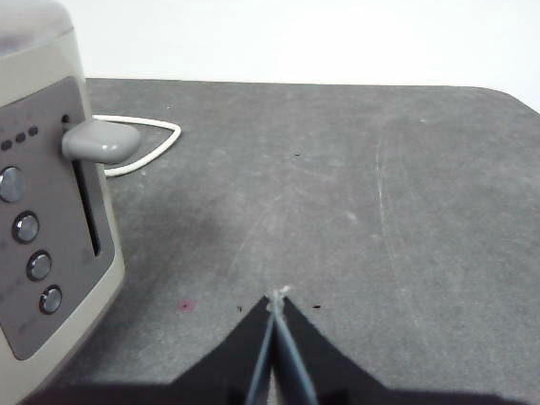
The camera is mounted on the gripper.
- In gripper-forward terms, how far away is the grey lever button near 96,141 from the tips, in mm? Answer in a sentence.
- Along the gripper's pointing direction, the grey lever button near 96,141 lies ahead of the fingertips by 76 mm.
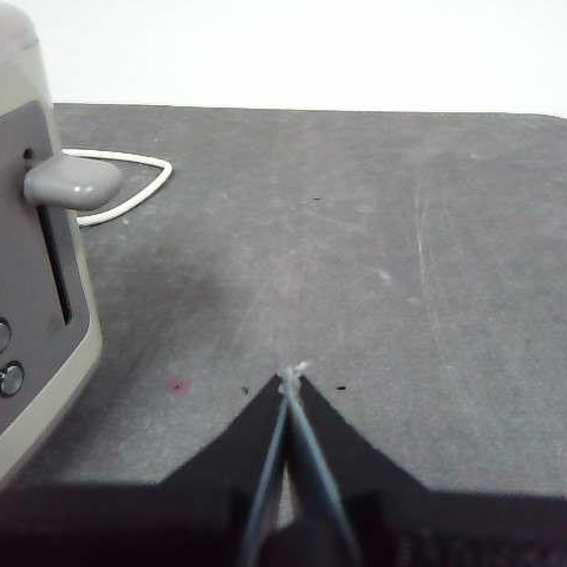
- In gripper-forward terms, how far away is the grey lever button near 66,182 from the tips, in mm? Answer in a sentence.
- Along the gripper's pointing direction, the grey lever button near 66,182 lies ahead of the fingertips by 76 mm.
